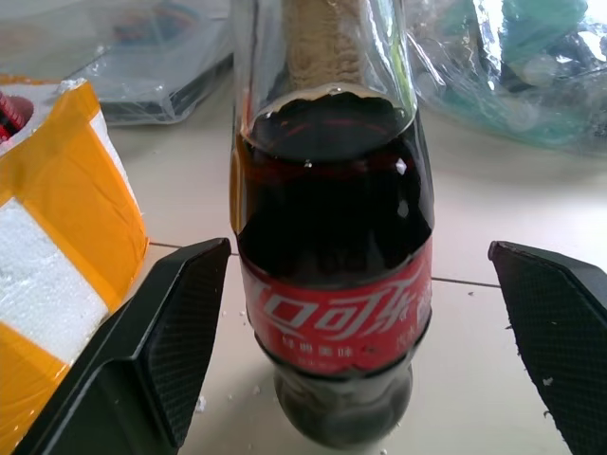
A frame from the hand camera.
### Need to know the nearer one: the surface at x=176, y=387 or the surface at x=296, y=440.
When the surface at x=176, y=387 and the surface at x=296, y=440 are compared by distance to the camera, the closer is the surface at x=176, y=387.

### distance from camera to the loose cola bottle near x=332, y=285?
Seen from the camera, the loose cola bottle near x=332, y=285 lies at a depth of 7.6 cm.

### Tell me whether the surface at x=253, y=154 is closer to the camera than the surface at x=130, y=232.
yes

